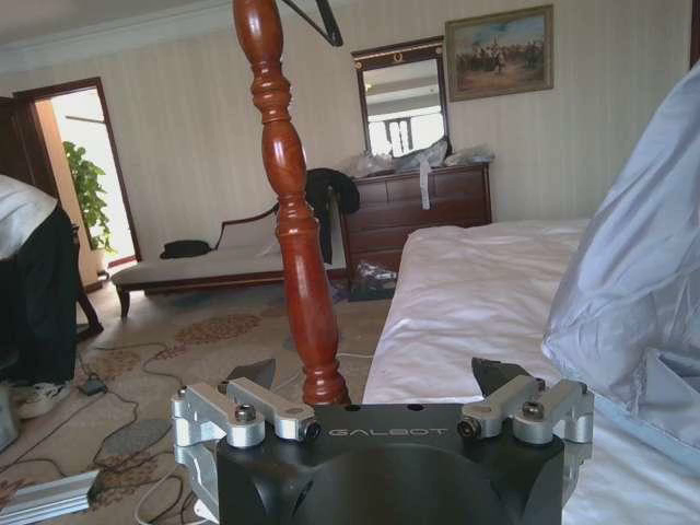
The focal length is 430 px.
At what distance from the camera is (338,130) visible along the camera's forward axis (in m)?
3.750

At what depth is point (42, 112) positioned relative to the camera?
14.226ft

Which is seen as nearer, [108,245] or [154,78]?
[154,78]

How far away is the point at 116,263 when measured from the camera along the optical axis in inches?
220.44

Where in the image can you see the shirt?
[645,284]

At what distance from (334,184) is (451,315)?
2.541 m

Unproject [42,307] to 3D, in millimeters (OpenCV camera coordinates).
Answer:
(-1467, 188, 2007)

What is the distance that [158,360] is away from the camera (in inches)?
99.28

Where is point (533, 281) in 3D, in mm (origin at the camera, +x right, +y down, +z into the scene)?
(394, 30, 942)

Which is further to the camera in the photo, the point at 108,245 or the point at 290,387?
the point at 108,245

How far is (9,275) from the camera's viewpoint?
198.9cm

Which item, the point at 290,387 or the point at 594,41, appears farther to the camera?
the point at 594,41

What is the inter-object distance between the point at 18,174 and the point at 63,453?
3.519 m

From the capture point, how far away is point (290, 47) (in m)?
3.667

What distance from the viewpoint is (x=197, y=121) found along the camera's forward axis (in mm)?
3920

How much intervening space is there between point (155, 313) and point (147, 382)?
57.43 inches

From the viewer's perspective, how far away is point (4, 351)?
2.174 meters

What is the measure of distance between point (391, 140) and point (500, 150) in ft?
3.011
